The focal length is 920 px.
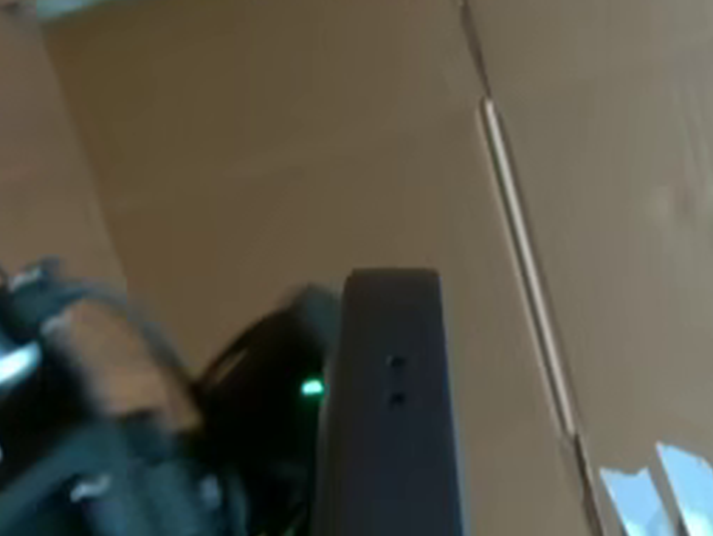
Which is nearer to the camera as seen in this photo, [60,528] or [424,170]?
[60,528]

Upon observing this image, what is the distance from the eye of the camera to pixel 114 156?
1026 millimetres

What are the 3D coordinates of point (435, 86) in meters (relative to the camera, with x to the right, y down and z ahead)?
(0.084, -0.188, 0.966)

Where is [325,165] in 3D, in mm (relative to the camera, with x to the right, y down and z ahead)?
(-31, -109, 995)

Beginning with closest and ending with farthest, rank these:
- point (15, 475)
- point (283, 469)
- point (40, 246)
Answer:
1. point (15, 475)
2. point (283, 469)
3. point (40, 246)

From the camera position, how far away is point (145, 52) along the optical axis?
39.54 inches

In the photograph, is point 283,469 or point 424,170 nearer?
point 283,469

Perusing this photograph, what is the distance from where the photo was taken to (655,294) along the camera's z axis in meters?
0.963

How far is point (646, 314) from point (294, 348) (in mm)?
706

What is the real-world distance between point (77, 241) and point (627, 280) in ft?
1.890

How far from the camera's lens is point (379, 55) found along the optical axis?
0.970 m

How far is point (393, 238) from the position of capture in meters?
0.996

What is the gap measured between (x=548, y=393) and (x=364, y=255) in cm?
25.2

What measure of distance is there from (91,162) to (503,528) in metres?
0.617

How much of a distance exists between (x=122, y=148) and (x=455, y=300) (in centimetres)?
39.9

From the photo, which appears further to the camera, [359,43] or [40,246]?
[359,43]

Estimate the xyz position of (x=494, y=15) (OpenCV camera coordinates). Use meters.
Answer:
(0.142, -0.256, 0.947)

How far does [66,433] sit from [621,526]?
0.857m

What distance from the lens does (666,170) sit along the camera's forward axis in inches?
37.13

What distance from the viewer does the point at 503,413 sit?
1.007 m

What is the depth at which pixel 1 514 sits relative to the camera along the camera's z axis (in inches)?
10.18

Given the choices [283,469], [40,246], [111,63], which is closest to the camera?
[283,469]

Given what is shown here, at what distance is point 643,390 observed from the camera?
981mm
